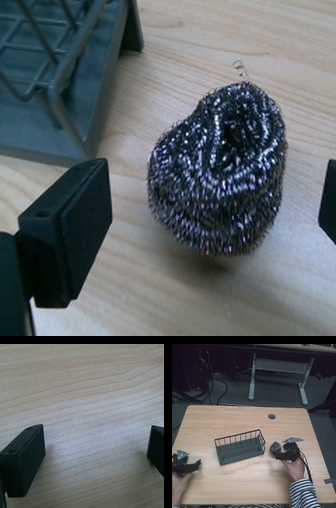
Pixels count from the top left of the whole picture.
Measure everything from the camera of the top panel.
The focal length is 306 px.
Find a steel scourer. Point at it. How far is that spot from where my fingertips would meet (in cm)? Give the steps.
Where the fingertips would meet: at (215, 185), depth ≈ 11.2 cm
Steel scourer: at (217, 171), depth ≈ 10.6 cm
Forward = object depth − fingertip depth = 10.6 − 11.2 = -0.6 cm
Right of the fingertips ≈ 0.0 cm
Down from the fingertips ≈ -0.5 cm
Distance = √(forward² + right² + down²) = √((-0.6)² + 0.0² + (-0.5)²) = 0.8 cm
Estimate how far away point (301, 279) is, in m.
0.14
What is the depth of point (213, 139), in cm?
11.1
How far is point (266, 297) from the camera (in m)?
0.13
